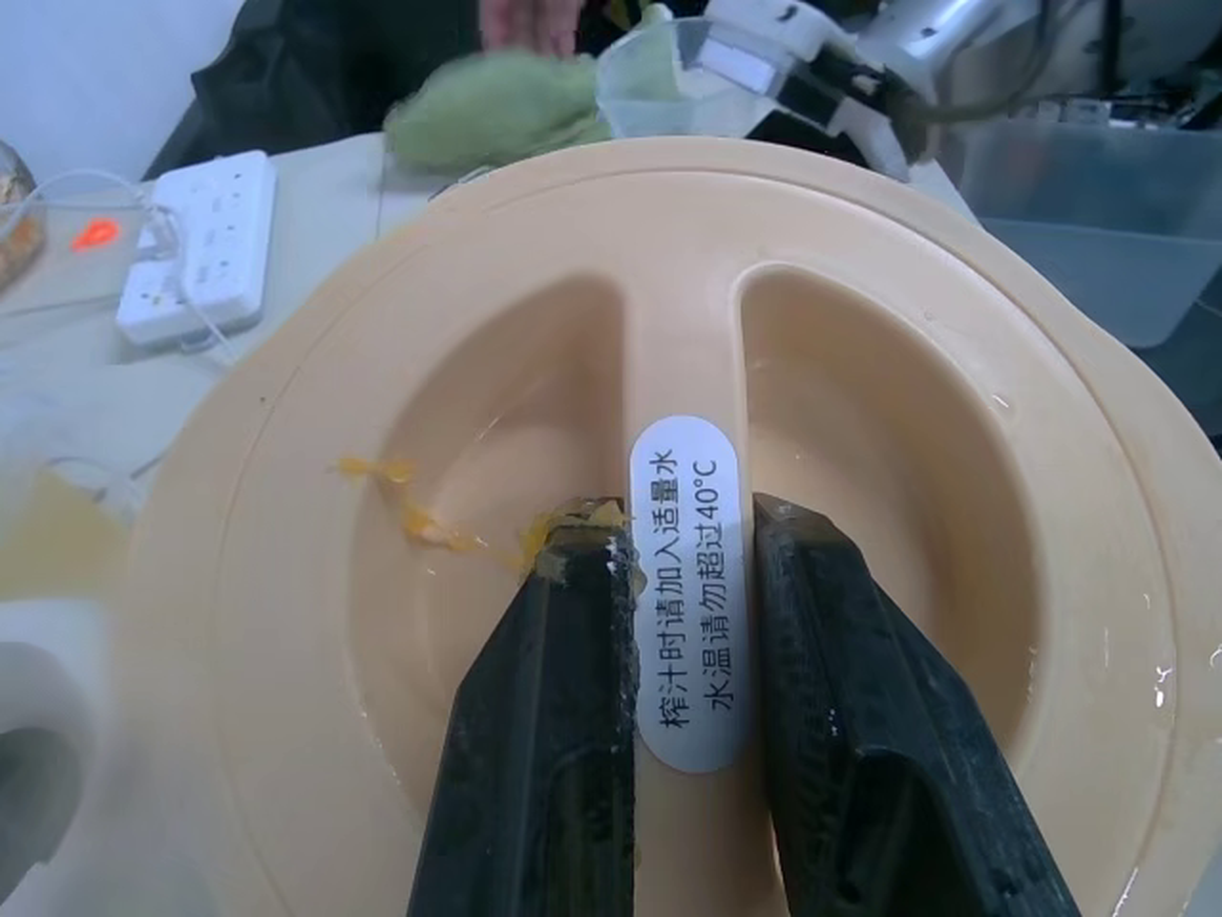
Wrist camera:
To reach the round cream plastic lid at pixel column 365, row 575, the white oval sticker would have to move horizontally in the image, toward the left.
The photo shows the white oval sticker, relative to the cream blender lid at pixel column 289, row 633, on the right.
